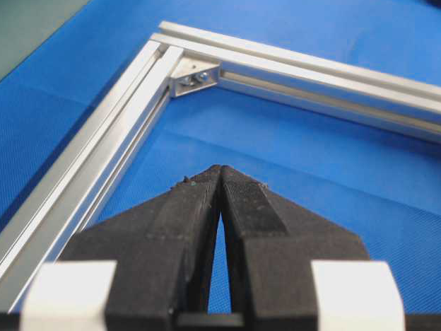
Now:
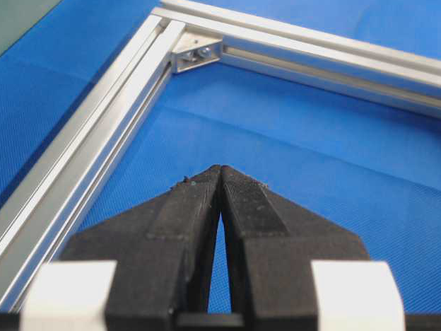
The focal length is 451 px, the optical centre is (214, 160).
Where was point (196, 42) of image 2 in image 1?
[194, 67]
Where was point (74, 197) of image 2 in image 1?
[74, 219]
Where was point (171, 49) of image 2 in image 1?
[169, 74]
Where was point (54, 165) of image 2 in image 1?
[55, 187]
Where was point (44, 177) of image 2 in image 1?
[44, 200]
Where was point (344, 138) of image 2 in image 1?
[339, 162]
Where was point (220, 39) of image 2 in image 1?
[218, 65]
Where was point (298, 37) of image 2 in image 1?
[294, 62]
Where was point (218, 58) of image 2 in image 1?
[216, 82]
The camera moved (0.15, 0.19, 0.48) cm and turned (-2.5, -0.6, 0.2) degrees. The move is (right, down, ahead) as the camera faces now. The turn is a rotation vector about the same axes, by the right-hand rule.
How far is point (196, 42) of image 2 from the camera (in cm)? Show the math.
Match in image 1: (194, 67)
Lens distortion: small
Corrected for the turn = (194, 67) rotated by (2.5, 0.6, -0.2) degrees = (198, 46)
Disparity in y = 46 - 42 = 4 px, too small to triangulate
Depth ≈ 33.3 cm
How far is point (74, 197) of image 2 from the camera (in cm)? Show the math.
Match in image 1: (74, 219)
Lens distortion: small
Corrected for the turn = (74, 219) rotated by (2.5, 0.6, -0.2) degrees = (80, 199)
Disparity in x = 80 - 74 = 6 px, too small to triangulate
Depth ≈ 24.2 cm
